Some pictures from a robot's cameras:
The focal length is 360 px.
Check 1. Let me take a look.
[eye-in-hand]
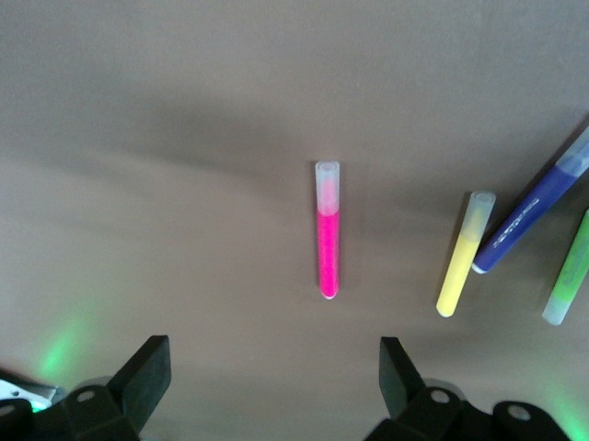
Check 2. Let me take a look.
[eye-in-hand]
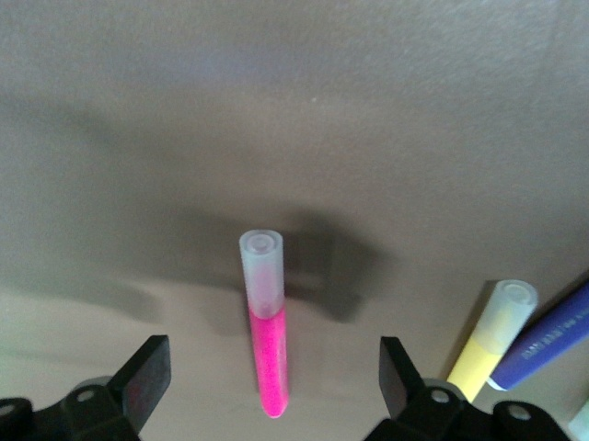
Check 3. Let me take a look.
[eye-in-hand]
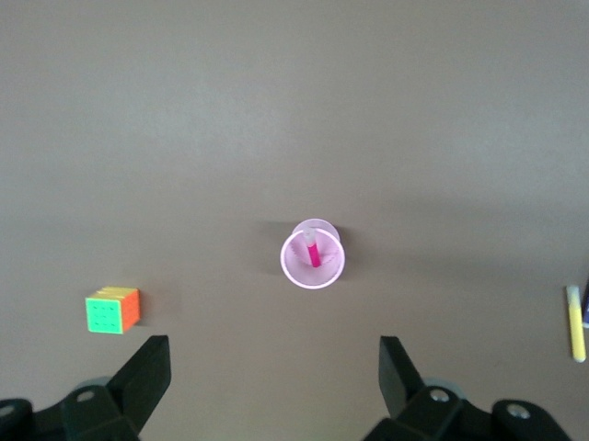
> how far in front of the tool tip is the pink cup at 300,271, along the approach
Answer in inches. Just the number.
15.4
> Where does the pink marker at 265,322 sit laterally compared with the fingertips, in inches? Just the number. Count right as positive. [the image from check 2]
-0.1
